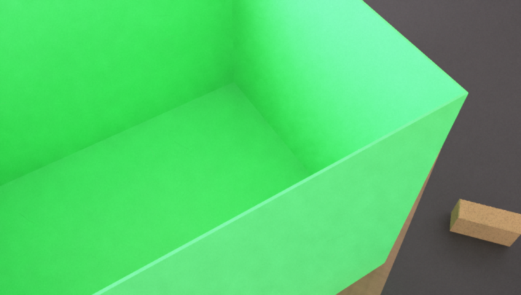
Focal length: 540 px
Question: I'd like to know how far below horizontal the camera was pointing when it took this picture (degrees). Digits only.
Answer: 54

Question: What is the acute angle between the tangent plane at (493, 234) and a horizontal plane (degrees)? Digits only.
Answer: 90

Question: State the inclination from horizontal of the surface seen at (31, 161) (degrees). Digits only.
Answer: 90

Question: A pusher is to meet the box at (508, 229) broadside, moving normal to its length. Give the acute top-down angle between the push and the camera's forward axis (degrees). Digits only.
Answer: 16

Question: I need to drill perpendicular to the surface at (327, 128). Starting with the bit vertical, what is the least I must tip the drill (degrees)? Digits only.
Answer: 90

